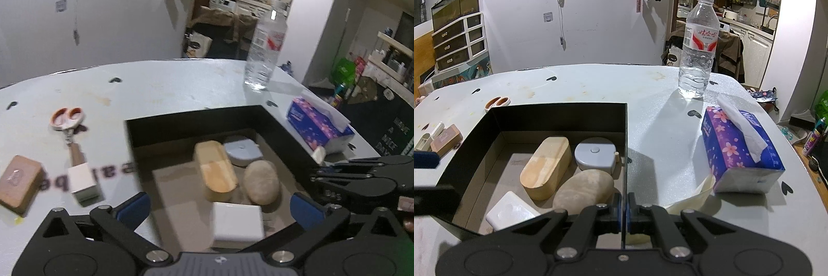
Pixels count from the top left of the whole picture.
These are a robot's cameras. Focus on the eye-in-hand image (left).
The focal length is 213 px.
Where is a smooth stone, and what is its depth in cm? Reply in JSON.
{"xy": [261, 182], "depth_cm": 24.9}
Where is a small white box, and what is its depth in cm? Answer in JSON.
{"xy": [83, 184], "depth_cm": 20.1}
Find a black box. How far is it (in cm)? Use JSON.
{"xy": [192, 119], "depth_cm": 26.9}
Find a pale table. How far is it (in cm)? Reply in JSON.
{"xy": [169, 90], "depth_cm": 41.9}
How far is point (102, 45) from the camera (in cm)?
85.6
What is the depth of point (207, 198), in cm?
24.7
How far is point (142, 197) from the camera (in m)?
0.120
